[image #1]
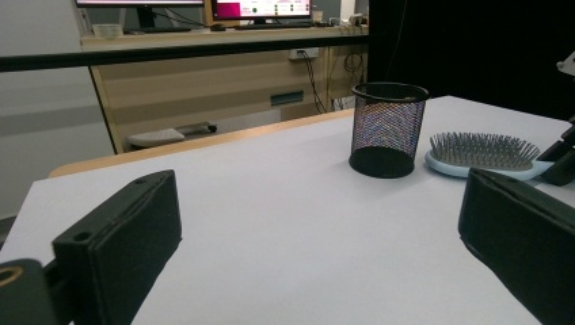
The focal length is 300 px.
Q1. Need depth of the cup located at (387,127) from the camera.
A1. 328 millimeters.

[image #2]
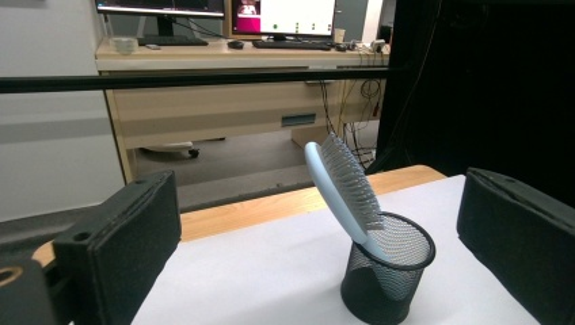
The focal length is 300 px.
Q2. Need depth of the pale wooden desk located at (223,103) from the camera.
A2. 1435 millimeters.

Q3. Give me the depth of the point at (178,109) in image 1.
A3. 1427 millimeters.

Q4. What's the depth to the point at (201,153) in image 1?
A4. 432 millimeters.

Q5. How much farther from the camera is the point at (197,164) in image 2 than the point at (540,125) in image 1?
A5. 1397 millimeters.

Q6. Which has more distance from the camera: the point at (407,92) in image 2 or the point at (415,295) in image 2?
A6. The point at (407,92) in image 2.

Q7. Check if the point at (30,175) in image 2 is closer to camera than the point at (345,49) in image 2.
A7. Yes.

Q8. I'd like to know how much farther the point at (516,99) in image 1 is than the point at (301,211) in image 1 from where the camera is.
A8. 923 millimeters.

